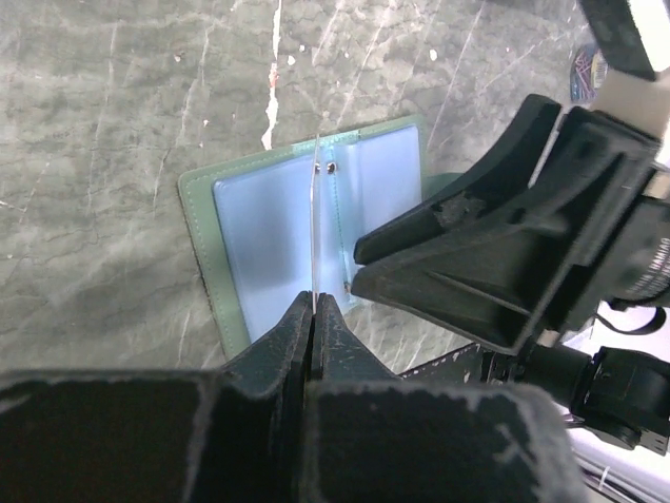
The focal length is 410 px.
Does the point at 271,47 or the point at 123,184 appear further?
the point at 271,47

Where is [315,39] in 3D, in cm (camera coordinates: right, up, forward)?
(-0.9, 10.1, 19.6)

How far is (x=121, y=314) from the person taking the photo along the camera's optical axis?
164mm

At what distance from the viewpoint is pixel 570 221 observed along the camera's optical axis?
15.9 centimetres

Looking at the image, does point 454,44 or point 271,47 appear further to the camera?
point 454,44

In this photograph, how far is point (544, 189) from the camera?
0.525ft

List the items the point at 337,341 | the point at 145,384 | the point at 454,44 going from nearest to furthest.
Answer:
the point at 145,384 < the point at 337,341 < the point at 454,44

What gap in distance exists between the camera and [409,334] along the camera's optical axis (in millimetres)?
310

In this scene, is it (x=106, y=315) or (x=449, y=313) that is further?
(x=449, y=313)

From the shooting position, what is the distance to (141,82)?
15.0 centimetres

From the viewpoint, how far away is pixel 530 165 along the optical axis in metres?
0.195

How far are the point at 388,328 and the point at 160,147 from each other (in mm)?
193

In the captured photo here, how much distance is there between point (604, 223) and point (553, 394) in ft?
1.133

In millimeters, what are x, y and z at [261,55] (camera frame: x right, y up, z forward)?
(-32, 86, 180)

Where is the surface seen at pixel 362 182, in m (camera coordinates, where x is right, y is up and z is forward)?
(0.016, 0.038, 0.232)

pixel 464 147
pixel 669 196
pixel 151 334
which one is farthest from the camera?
pixel 464 147

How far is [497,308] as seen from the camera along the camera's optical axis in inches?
7.47

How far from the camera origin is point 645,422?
35.7 centimetres

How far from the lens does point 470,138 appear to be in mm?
308

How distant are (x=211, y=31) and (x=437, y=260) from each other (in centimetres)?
13.4

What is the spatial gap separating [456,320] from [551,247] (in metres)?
0.053

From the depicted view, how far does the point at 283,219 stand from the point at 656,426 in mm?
377

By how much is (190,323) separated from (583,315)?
173 millimetres
